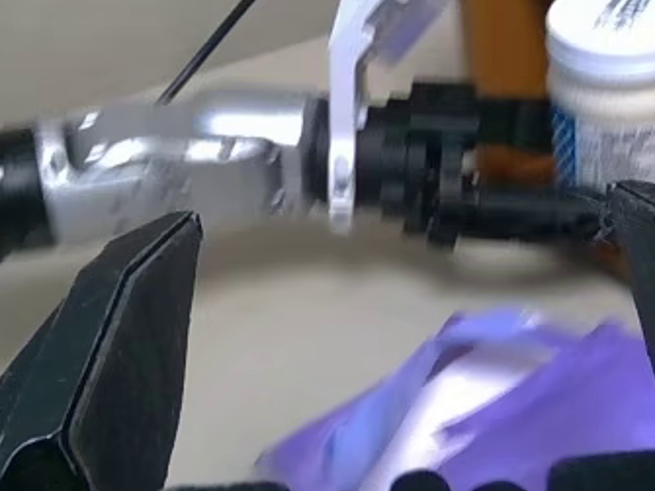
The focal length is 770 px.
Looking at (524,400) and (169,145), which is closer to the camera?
(524,400)

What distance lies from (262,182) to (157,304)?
22.1 cm

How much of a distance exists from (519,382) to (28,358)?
0.171 meters

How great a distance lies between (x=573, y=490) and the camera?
63 mm

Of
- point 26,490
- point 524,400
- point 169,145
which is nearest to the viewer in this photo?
point 26,490

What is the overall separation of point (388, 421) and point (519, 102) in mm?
157

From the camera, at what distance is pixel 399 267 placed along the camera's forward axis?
1.306ft

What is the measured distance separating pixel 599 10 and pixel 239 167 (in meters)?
0.149

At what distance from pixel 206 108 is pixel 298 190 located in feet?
0.165

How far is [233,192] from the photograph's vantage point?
1.017 ft

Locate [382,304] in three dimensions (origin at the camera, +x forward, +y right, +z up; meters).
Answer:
(0.374, 0.027, -0.028)

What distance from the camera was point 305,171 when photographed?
0.309m

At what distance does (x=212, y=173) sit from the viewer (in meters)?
0.303

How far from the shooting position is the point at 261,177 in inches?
12.13

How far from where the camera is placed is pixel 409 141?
300mm

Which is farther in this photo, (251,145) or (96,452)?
(251,145)

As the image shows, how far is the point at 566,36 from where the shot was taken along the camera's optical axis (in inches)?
10.62

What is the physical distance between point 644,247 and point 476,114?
0.696ft

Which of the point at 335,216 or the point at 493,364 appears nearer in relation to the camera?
the point at 493,364

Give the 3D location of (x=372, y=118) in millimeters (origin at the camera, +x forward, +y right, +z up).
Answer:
(305, 18, 51)

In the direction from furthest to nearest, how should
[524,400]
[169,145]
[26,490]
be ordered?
[169,145]
[524,400]
[26,490]

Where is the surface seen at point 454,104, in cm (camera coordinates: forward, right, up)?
(30.6, 5.2, 5.7)

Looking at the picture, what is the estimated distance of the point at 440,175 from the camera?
0.299 metres
